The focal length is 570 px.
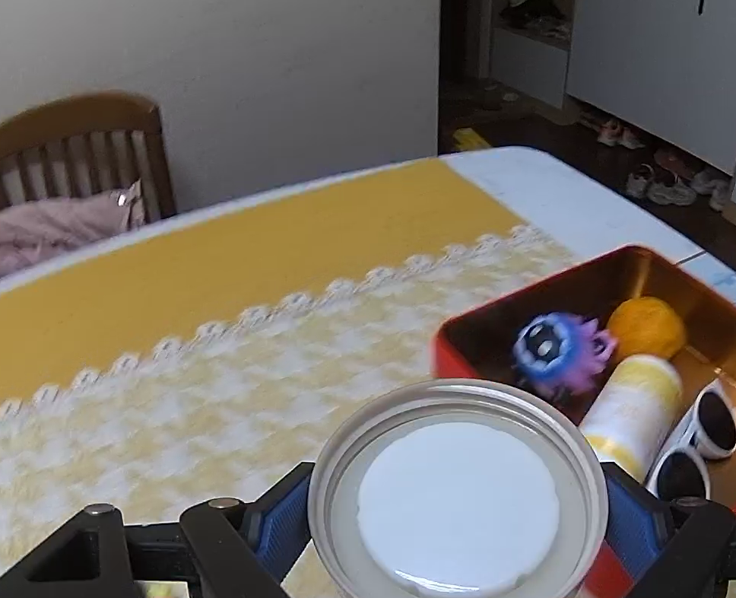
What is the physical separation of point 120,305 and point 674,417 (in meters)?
0.42

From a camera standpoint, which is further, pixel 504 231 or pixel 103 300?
pixel 504 231

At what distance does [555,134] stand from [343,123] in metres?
1.58

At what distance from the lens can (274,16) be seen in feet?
3.58

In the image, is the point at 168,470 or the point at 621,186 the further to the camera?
the point at 621,186

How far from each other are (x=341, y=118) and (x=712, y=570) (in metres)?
1.32

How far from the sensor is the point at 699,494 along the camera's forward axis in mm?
242

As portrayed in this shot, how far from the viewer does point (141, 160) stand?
1.00 metres

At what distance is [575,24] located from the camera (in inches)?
89.87

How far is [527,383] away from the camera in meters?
0.32

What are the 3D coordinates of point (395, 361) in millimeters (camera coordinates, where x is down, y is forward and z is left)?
(42, 382, -18)

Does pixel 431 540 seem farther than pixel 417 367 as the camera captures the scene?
No

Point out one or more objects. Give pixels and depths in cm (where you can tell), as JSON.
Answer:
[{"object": "purple toy", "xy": [559, 355], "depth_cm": 30.5}, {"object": "red tin box", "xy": [623, 572]}, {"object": "yellow-and-white bottle", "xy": [631, 416], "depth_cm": 26.2}, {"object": "round tin can", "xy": [456, 515], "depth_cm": 12.9}]

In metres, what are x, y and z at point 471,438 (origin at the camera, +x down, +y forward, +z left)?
(0.036, 0.144, -0.027)

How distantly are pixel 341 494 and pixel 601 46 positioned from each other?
2570 mm

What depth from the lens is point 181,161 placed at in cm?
118.3

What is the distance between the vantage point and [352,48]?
120.9cm

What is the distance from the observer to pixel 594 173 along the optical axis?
86.43 inches
